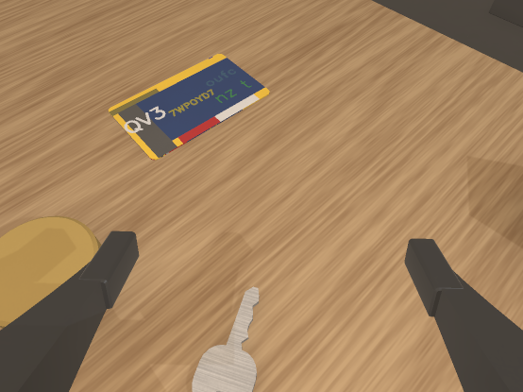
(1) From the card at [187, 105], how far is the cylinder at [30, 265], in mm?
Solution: It comes to 127 mm.
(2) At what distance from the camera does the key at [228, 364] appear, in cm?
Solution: 15.7 cm from the camera.
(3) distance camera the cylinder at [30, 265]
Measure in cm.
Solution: Looks like 15.9 cm.
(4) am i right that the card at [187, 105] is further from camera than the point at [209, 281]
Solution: Yes
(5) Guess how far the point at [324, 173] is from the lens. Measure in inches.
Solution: About 8.4 in.
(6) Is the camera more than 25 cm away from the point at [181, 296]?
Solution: No
